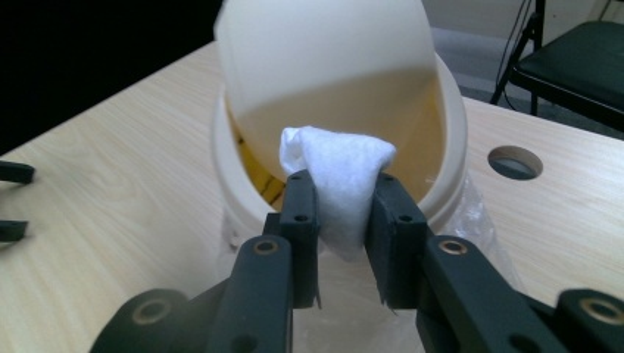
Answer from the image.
**Question:** Quick one: depth of pixel <623, 230>?
**Answer:** Maybe 10.2 inches.

**Question:** Work out which of pixel <167, 97> and pixel <580, 252> is closer to the camera.
**Answer:** Pixel <580, 252> is in front.

**Question:** Estimate the distance from the camera to the tissue.
**Answer:** Around 3.8 inches.

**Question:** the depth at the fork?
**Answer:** I'd need a view that shows the fork, and this one doesn't.

